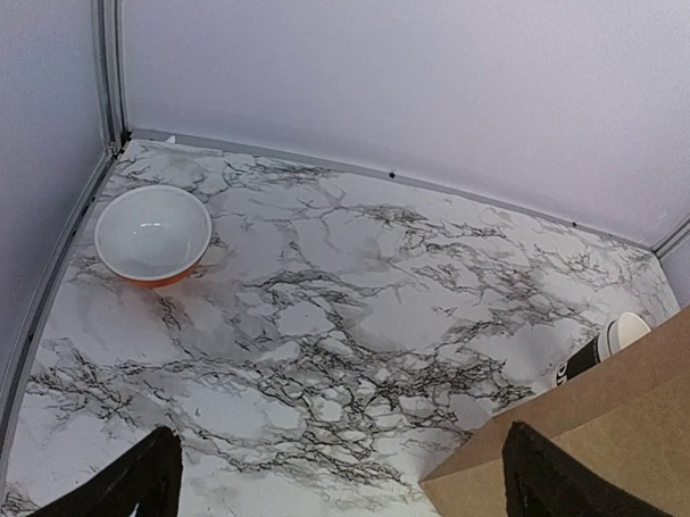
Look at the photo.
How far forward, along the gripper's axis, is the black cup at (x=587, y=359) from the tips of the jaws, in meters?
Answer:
0.21 metres
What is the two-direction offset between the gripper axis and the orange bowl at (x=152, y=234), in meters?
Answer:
Left by 0.20 metres, then down by 0.05 metres
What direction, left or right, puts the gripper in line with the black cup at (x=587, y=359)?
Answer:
Right
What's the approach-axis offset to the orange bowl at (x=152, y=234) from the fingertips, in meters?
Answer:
0.29 metres
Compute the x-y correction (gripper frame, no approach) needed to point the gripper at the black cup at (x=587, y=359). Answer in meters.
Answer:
Right by 0.27 metres, then down by 0.17 metres
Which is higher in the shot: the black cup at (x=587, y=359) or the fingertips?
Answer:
The black cup at (x=587, y=359)
